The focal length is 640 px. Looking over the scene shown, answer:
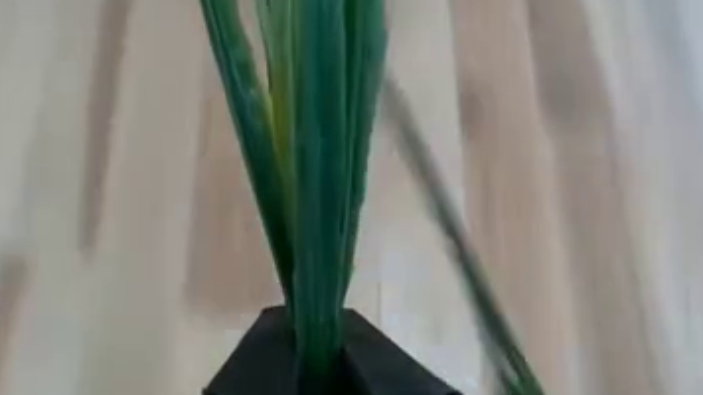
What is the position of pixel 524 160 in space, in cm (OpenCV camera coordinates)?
(8.5, -1.8, 33.8)

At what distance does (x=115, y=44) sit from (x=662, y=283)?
299 mm

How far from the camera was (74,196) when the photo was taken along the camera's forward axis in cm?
29.4

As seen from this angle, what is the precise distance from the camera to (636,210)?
334 mm

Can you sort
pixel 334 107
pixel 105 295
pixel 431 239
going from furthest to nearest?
1. pixel 431 239
2. pixel 105 295
3. pixel 334 107

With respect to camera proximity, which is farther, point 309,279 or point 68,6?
point 68,6

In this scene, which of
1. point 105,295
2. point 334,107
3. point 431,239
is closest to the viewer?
point 334,107

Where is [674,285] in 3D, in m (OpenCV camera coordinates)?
(0.148, 0.042, 0.320)

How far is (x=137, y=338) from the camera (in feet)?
0.887

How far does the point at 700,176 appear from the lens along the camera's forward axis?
0.348 metres

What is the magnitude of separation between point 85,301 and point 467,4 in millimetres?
261

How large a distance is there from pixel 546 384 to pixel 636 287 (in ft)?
0.219

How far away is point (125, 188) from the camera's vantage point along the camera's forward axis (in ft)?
0.985

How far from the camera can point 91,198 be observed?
296 mm

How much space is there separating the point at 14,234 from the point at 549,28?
0.304m

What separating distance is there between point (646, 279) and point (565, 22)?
150 mm

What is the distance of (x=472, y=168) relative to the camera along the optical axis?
33.2 centimetres

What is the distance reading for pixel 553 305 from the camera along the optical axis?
0.306m

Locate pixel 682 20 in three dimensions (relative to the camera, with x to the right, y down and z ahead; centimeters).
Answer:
(18.1, -9.8, 39.1)

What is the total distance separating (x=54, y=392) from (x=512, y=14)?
310mm

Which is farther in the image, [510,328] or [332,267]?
[510,328]

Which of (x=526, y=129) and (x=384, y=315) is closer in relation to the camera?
(x=384, y=315)

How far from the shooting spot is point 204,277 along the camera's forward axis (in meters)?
0.287
